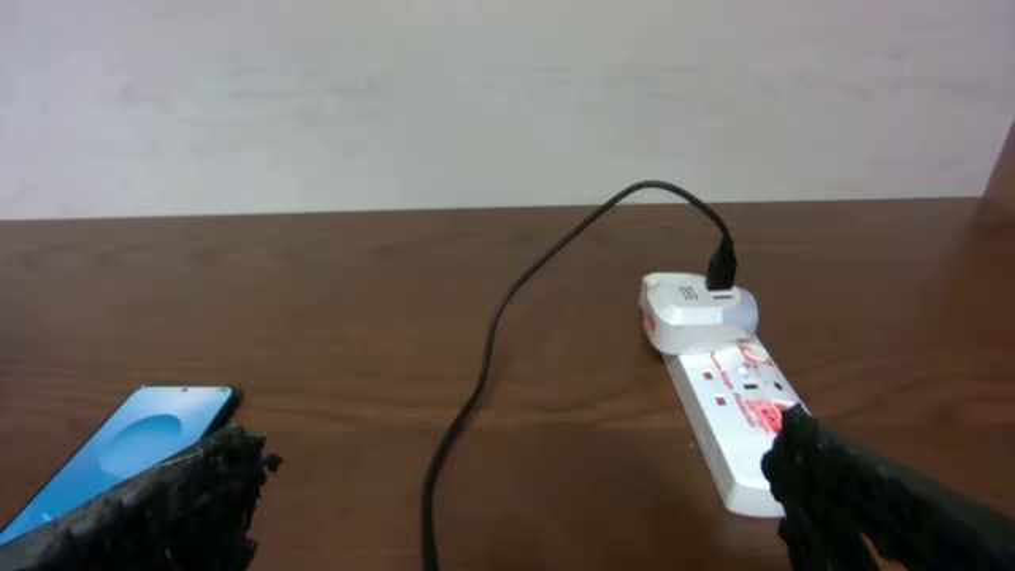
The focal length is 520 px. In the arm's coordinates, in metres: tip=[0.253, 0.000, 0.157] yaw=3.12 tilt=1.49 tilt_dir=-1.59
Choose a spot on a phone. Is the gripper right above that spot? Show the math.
Phone: pixel (167, 414)
Where the gripper would land: below the picture
Error right in the picture ~ -0.223 m
Error up in the picture ~ 0.177 m
Picture right, in the arm's axes = (cos(yaw), sin(yaw)) = (cos(3.12), sin(3.12)) = (-1.000, 0.022)
Picture up, in the arm's axes = (-sin(yaw), cos(yaw)) = (-0.022, -1.000)
Move = error right * picture right + error up * picture up = -0.223 * (-1.000, 0.022) + 0.177 * (-0.022, -1.000) = (0.219, -0.182) m
New position = tip + move = (0.253, 0.000) + (0.219, -0.182) = (0.472, -0.182) m
Length of the move = sqrt(0.219**2 + (-0.182)**2) = 0.285 m
Lined up (within 0.02 m)? 0.285 >= 0.02, so no
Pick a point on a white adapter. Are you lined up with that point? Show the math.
White adapter: pixel (735, 390)
Where the gripper would land: below the picture
Error right in the picture ~ 0.130 m
Error up in the picture ~ 0.170 m
Picture right, in the arm's axes = (cos(yaw), sin(yaw)) = (cos(3.12), sin(3.12)) = (-1.000, 0.022)
Picture up, in the arm's axes = (-sin(yaw), cos(yaw)) = (-0.022, -1.000)
Move = error right * picture right + error up * picture up = 0.130 * (-1.000, 0.022) + 0.170 * (-0.022, -1.000) = (-0.134, -0.167) m
New position = tip + move = (0.253, 0.000) + (-0.134, -0.167) = (0.119, -0.167) m
Length of the move = sqrt((-0.134)**2 + (-0.167)**2) = 0.214 m
Lined up (within 0.02 m)? 0.214 >= 0.02, so no
